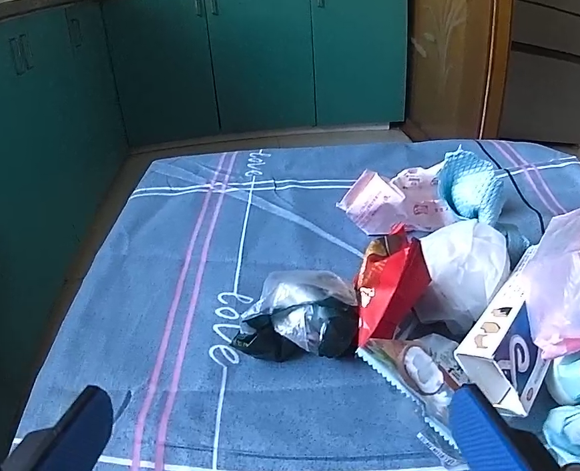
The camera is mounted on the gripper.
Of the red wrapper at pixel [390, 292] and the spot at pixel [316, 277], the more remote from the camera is the spot at pixel [316, 277].
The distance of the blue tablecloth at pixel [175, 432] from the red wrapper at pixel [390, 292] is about 14.2 cm.
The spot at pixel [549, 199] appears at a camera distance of 37.3 cm.
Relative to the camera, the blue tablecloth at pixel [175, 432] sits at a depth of 20.6 cm.
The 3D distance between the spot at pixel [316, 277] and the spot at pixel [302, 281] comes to 0.9 cm.
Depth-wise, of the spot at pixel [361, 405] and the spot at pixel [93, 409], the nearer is the spot at pixel [93, 409].
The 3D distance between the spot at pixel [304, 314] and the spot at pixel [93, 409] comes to 15.1 cm.
